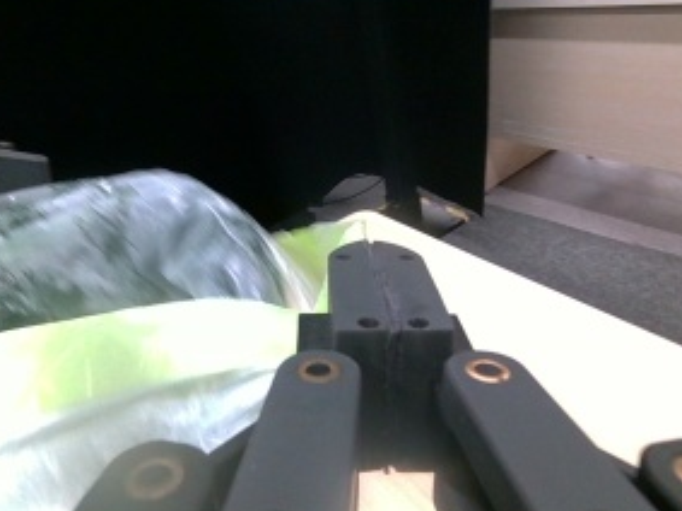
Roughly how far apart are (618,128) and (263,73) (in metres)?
1.039

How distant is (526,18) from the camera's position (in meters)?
1.561

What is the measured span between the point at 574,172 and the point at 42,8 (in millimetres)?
1833

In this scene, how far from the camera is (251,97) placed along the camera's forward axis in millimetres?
1533

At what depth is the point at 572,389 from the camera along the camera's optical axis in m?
0.416

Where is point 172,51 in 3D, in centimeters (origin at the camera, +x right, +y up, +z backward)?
(-43.4, 52.4, -132.4)

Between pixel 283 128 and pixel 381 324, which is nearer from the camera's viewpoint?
pixel 381 324

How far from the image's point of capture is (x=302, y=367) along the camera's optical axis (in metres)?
0.071

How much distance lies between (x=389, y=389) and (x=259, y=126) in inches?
62.53

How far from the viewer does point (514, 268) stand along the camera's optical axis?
1.618 meters

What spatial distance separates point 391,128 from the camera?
1.693 meters

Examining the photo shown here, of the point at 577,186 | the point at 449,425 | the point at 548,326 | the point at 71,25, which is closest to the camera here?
the point at 449,425

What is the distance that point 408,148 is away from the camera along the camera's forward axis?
5.720ft

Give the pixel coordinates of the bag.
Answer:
(90, 362)

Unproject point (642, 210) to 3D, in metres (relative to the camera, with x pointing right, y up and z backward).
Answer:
(0.994, 0.147, -1.751)

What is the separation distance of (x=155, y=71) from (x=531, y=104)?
1159 mm

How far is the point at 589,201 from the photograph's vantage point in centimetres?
186.6

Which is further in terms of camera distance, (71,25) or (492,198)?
(492,198)
